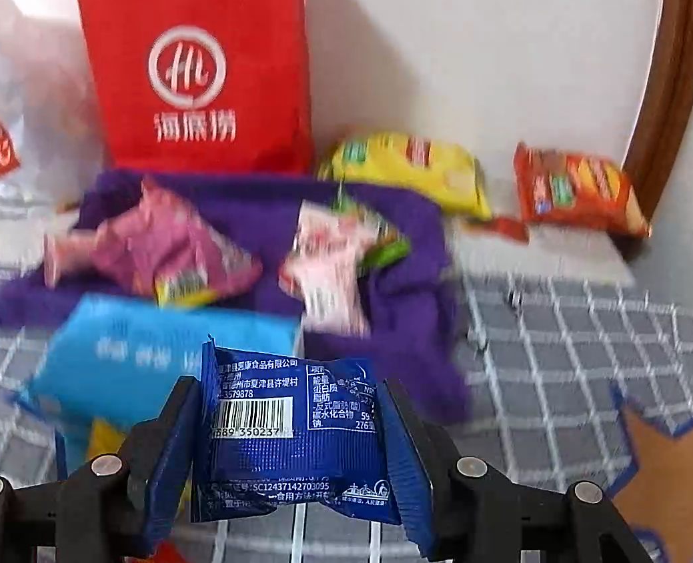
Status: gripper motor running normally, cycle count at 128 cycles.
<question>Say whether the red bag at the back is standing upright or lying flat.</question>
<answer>The red bag is standing upright.</answer>
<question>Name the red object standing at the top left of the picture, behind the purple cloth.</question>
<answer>It is a red bag with a white round logo and Chinese characters on it.</answer>
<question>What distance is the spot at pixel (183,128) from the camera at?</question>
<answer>38.7 cm</answer>
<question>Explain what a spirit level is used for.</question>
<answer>A spirit level is used to check whether a surface is perfectly horizontal or vertical.</answer>
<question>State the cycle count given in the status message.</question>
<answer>The cycle count is 128 cycles.</answer>
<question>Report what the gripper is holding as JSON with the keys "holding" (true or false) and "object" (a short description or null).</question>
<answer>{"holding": true, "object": "dark blue plastic packet with white printing and a barcode"}</answer>
